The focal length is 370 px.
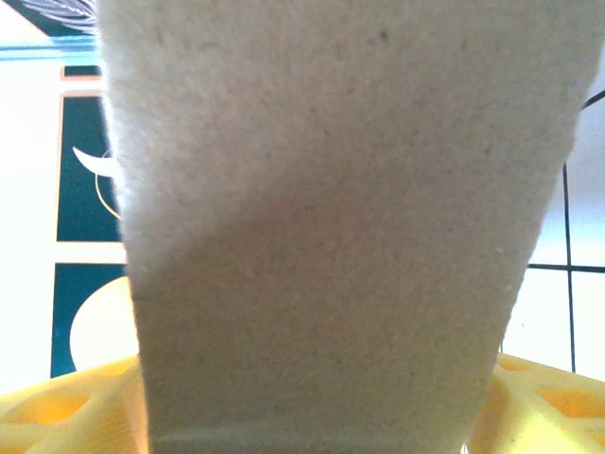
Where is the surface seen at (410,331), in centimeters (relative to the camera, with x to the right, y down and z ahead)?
(1.7, 1.6, 5.8)

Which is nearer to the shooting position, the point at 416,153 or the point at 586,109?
the point at 416,153

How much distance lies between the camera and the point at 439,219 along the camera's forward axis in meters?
0.051

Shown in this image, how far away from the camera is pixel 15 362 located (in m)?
0.692

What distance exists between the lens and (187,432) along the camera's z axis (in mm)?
65

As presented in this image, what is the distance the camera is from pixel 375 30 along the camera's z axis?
0.135ft

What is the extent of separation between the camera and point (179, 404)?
63mm

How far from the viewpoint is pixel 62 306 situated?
0.701m

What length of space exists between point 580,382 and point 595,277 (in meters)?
0.197

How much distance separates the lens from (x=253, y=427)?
0.066 metres

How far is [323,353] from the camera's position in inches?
2.36

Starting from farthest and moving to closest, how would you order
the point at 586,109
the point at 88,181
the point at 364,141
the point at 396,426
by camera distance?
1. the point at 88,181
2. the point at 586,109
3. the point at 396,426
4. the point at 364,141

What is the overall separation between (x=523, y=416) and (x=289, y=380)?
0.038 metres

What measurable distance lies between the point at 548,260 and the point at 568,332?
0.051 metres

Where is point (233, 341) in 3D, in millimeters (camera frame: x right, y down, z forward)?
(-11, 17, 58)

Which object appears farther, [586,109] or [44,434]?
[586,109]

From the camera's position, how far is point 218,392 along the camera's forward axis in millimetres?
62

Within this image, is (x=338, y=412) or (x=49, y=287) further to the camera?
(x=49, y=287)

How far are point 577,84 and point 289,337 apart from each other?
0.051 meters

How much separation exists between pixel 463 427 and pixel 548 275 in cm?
24.2

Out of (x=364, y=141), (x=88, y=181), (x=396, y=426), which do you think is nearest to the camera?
(x=364, y=141)

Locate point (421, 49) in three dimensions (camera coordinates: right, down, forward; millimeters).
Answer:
(14, -21, 42)

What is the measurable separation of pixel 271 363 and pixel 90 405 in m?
0.031
